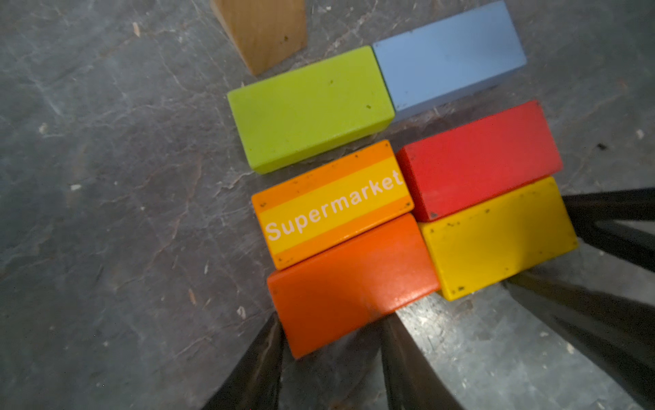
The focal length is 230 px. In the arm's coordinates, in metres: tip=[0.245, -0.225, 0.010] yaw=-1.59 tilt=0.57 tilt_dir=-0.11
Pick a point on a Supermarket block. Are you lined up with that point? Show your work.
Supermarket block: pixel (346, 197)
Spot straight below the gripper: (330, 328)
Gap right in the picture ≈ 0.006 m
Gap up in the picture ≈ 0.050 m
Picture right, in the arm's axes = (cos(yaw), sin(yaw)) = (cos(-1.59), sin(-1.59)) = (-0.019, -1.000)
Picture up, in the arm's axes = (-sin(yaw), cos(yaw)) = (1.000, -0.019)
Move = gap right × picture right + gap up × picture up = 0.006 × (-0.019, -1.000) + 0.050 × (1.000, -0.019) = (0.050, -0.007) m
Goal = tip + move = (0.245, -0.225) + (0.050, -0.007) = (0.295, -0.232) m
Distance to move = √(0.050² + (-0.007)²) = 0.050 m
Lined up (within 0.02 m)? 0.050 ≥ 0.02, so no
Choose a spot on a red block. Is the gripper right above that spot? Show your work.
Red block: pixel (476, 161)
Spot straight below the gripper: (330, 328)
Gap right in the picture ≈ 0.058 m
Gap up in the picture ≈ 0.063 m
Picture right, in the arm's axes = (cos(yaw), sin(yaw)) = (cos(-1.59), sin(-1.59)) = (-0.019, -1.000)
Picture up, in the arm's axes = (-sin(yaw), cos(yaw)) = (1.000, -0.019)
Move = gap right × picture right + gap up × picture up = 0.058 × (-0.019, -1.000) + 0.063 × (1.000, -0.019) = (0.062, -0.059) m
Goal = tip + move = (0.245, -0.225) + (0.062, -0.059) = (0.307, -0.284) m
Distance to move = √(0.062² + (-0.059)²) = 0.086 m
Lined up (within 0.02 m)? 0.086 ≥ 0.02, so no
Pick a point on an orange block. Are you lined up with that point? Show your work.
Orange block: pixel (335, 292)
Spot straight below the gripper: (330, 328)
Gap right in the picture ≈ 0.002 m
Gap up in the picture ≈ 0.017 m
Picture right, in the arm's axes = (cos(yaw), sin(yaw)) = (cos(-1.59), sin(-1.59)) = (-0.019, -1.000)
Picture up, in the arm's axes = (-sin(yaw), cos(yaw)) = (1.000, -0.019)
Move = gap right × picture right + gap up × picture up = 0.002 × (-0.019, -1.000) + 0.017 × (1.000, -0.019) = (0.017, -0.002) m
Goal = tip + move = (0.245, -0.225) + (0.017, -0.002) = (0.262, -0.227) m
Distance to move = √(0.017² + (-0.002)²) = 0.017 m
Lined up (within 0.02 m)? 0.017 < 0.02, so yes
